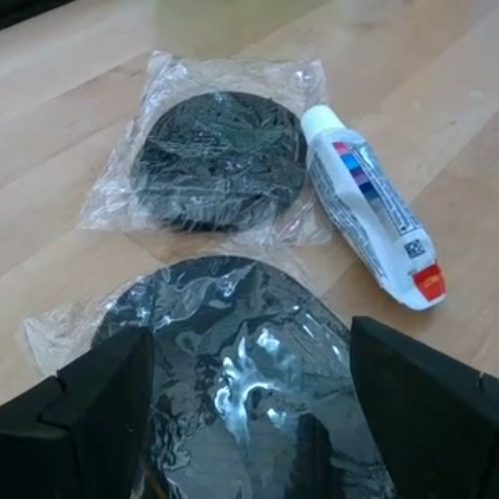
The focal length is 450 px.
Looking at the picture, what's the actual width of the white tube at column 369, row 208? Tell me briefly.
The true width of the white tube at column 369, row 208 is 2.2 centimeters.
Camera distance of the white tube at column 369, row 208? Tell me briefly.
The distance from the camera to the white tube at column 369, row 208 is 14.2 centimeters.
